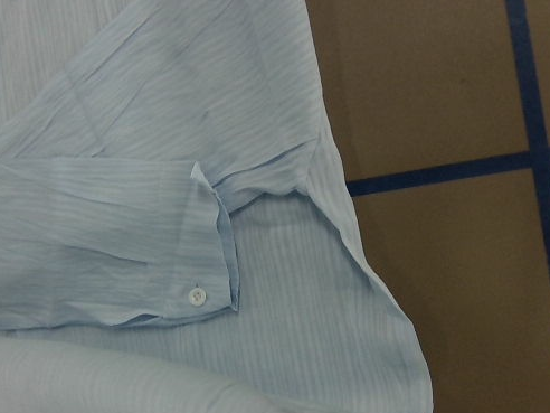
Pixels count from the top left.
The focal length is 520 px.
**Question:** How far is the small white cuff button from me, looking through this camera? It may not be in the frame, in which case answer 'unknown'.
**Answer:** 0.352 metres from the camera.

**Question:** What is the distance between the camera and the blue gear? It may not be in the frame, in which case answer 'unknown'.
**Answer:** unknown

